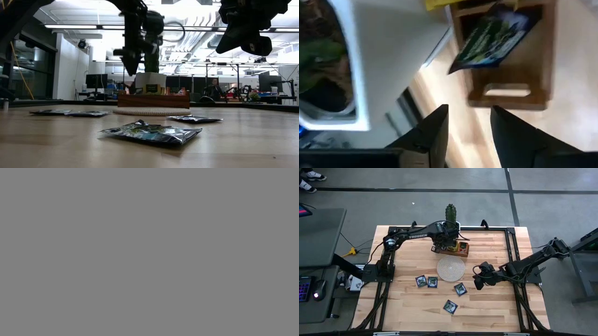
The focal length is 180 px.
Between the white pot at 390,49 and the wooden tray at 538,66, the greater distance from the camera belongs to the wooden tray.
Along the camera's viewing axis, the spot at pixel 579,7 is six inches out.
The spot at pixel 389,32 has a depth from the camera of four inches.
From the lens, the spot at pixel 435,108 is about eleven inches away.
